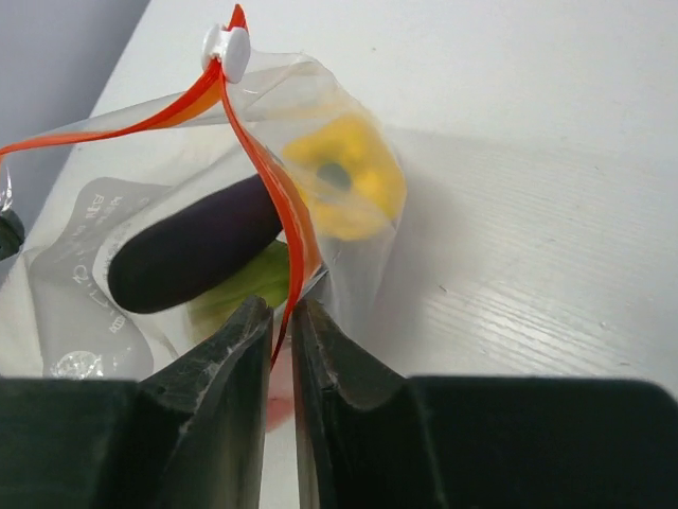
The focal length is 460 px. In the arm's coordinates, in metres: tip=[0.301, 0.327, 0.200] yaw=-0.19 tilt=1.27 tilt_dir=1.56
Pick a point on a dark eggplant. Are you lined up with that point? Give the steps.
Dark eggplant: pixel (199, 246)
Spot straight below the gripper: (424, 363)
Offset right in the picture: about -0.082 m
Offset up in the picture: about 0.054 m
Picture right, in the arm's axes = (cos(yaw), sin(yaw)) = (cos(-0.19), sin(-0.19)) = (0.982, -0.189)
Picture up, in the arm's axes = (-sin(yaw), cos(yaw)) = (0.189, 0.982)
Move = offset right * picture right + offset up * picture up = -0.082 * (0.982, -0.189) + 0.054 * (0.189, 0.982) = (-0.070, 0.069) m
Goal = tip + move = (0.301, 0.327) + (-0.070, 0.069) = (0.231, 0.396) m
Distance to move = sqrt((-0.070)^2 + 0.069^2) = 0.098 m
Lined up (within 0.02 m)? 0.098 >= 0.02, so no
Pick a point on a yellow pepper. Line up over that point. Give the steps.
Yellow pepper: pixel (345, 175)
Spot straight below the gripper: (424, 363)
Offset right in the picture: about -0.017 m
Offset up in the picture: about 0.107 m
Picture right, in the arm's axes = (cos(yaw), sin(yaw)) = (cos(-0.19), sin(-0.19)) = (0.982, -0.189)
Picture up, in the arm's axes = (-sin(yaw), cos(yaw)) = (0.189, 0.982)
Move = offset right * picture right + offset up * picture up = -0.017 * (0.982, -0.189) + 0.107 * (0.189, 0.982) = (0.004, 0.108) m
Goal = tip + move = (0.301, 0.327) + (0.004, 0.108) = (0.305, 0.435) m
Distance to move = sqrt(0.004^2 + 0.108^2) = 0.108 m
Lined up already (within 0.02 m)? 0.108 >= 0.02, so no
